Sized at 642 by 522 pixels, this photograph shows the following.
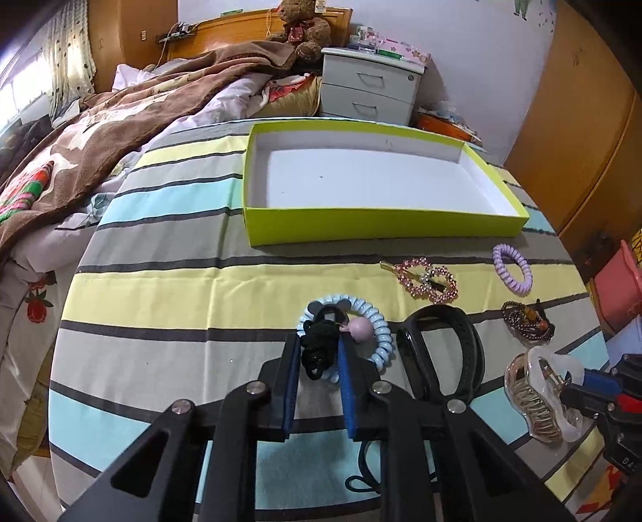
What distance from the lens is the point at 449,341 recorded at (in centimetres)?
14.1

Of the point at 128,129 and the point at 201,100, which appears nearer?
the point at 128,129

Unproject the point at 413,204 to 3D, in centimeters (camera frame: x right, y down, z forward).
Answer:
(8.9, -6.7, 21.0)

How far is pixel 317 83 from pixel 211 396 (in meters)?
1.107

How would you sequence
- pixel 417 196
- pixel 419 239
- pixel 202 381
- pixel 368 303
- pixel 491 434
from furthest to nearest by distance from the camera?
pixel 417 196 → pixel 419 239 → pixel 368 303 → pixel 202 381 → pixel 491 434

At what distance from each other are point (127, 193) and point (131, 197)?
0.047ft

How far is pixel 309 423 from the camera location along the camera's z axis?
0.361ft

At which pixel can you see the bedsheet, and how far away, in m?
[181, 281], 0.148 m

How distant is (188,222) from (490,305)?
250mm

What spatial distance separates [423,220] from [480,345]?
0.319 feet

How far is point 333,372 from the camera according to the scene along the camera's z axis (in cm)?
12.2

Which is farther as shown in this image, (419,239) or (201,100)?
(201,100)

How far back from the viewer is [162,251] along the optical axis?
160 mm

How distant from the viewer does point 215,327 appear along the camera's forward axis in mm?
134

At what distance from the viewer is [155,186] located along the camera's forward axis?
0.205 m

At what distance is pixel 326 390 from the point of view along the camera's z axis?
0.121m

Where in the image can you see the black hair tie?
[319, 345]

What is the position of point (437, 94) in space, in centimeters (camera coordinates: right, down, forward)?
(63.8, -96.8, 93.4)

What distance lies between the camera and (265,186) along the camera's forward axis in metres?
0.202
